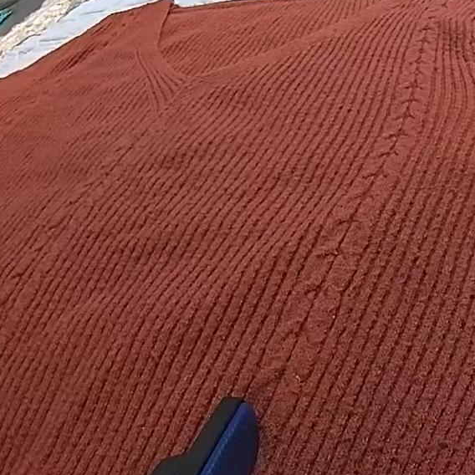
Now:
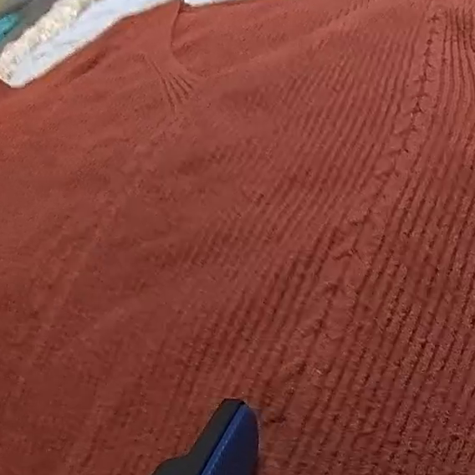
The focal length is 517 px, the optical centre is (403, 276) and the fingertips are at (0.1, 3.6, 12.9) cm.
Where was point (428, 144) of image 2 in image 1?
[418, 147]
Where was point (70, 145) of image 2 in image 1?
[51, 136]
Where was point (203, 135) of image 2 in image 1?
[187, 131]
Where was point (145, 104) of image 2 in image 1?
[130, 99]
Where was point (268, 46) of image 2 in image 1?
[257, 48]
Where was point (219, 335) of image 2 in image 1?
[193, 332]
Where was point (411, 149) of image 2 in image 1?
[400, 152]
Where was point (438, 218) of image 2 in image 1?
[427, 221]
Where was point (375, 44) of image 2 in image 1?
[366, 50]
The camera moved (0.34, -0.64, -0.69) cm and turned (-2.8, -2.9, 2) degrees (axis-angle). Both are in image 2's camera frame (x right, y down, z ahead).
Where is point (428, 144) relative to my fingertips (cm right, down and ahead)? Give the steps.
In image 1: (418, 147)
Lens distortion: small
Corrected for the turn = (418, 147) rotated by (2.8, 2.9, -2) degrees = (440, 119)
Disparity in y = 119 - 144 = -25 px
Pixels from centre = 119 - 276 = -157 px
Depth = (focal length * move down - pixels from centre * move ahead) / disparity = (517 * (-0.64) - (-157) * (-0.69)) / (-25) = (-330.88 - 108.33) / (-25) = -439.21 / (-25) = 17.6 cm
Right of the camera = (x - centre x) * depth / focal length = (428 - 403) * 17.6 / 517 = 0.9 cm
Down from the camera = (y - centre y) * depth / focal length = (144 - 276) * 17.6 / 517 = -4.5 cm
Offset = (right, down, depth) - fingertips = (0.9, -4.5, 17.6) - (0.1, 3.6, 12.9) = (0.8, -8.1, 4.7) cm
Between the fingers? no
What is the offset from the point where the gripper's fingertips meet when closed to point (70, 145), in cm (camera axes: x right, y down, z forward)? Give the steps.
In image 1: (51, 136)
Lens distortion: noticeable, but triangulation still works here
Corrected for the turn = (51, 136) rotated by (2.8, 2.9, -2) degrees = (79, 125)
Disparity in y = 125 - 145 = -20 px
Pixels from centre = 125 - 276 = -151 px
Depth = (focal length * move down - pixels from centre * move ahead) / disparity = (517 * (-0.64) - (-151) * (-0.69)) / (-20) = (-330.88 - 104.19) / (-20) = -435.07 / (-20) = 21.8 cm
Right of the camera ~ -17.0 cm
Down from the camera ~ -6.7 cm
Offset = (right, down, depth) - fingertips = (-17.0, -6.7, 21.8) - (0.1, 3.6, 12.9) = (-17.1, -10.3, 8.9) cm
Between the fingers? no
